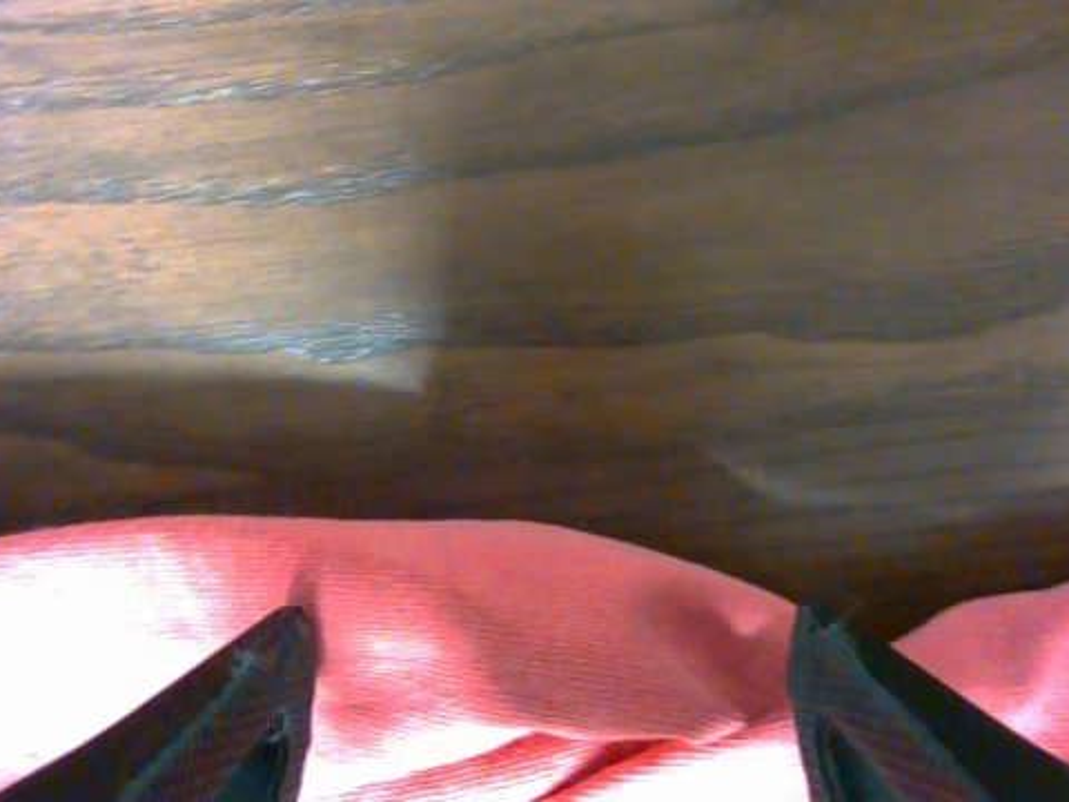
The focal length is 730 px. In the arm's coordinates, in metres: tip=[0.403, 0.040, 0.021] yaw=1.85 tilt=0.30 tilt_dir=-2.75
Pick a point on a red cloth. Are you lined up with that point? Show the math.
Red cloth: pixel (555, 664)
Where the gripper would land: (547, 623)
Error right in the image ≈ 0.001 m
Error up in the image ≈ -0.007 m
Image right, in the arm's axes = (cos(yaw), sin(yaw)) = (cos(1.85), sin(1.85)) = (-0.276, 0.961)
Image up, in the arm's axes = (-sin(yaw), cos(yaw)) = (-0.961, -0.276)
Move = error right × image right + error up × image up = 0.001 × (-0.276, 0.961) + (-0.007) × (-0.961, -0.276) = (0.006, 0.003) m
Target = tip + move = (0.403, 0.040) + (0.006, 0.003) = (0.409, 0.043) m
Length of the move = √(0.006² + 0.003²) = 0.007 m
Lined up (within 0.02 m)? 0.007 < 0.02, so yes
